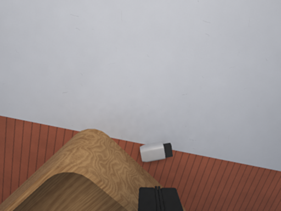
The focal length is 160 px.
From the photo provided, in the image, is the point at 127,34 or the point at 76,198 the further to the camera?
the point at 76,198

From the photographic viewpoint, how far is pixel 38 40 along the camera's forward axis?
0.186 meters

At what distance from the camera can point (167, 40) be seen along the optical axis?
0.194 m

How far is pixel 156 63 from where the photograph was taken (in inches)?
7.89

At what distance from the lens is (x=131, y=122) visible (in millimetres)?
217

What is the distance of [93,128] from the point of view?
0.217 meters

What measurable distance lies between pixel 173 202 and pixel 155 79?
0.143m

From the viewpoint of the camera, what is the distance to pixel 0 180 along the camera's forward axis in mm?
227

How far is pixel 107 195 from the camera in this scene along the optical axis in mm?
240

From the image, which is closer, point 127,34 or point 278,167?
point 127,34

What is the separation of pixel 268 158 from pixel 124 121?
0.231m

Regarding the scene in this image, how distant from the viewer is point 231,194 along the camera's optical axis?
10.14 inches

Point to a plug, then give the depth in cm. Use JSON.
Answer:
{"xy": [156, 152], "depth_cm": 21.2}

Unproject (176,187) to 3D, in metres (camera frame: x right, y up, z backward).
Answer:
(0.057, -0.129, -0.248)

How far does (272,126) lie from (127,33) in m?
0.244

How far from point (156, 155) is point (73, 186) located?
0.440 feet

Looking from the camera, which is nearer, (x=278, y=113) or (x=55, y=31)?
(x=55, y=31)

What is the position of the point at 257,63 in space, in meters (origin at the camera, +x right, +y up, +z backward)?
(0.154, 0.056, -0.208)
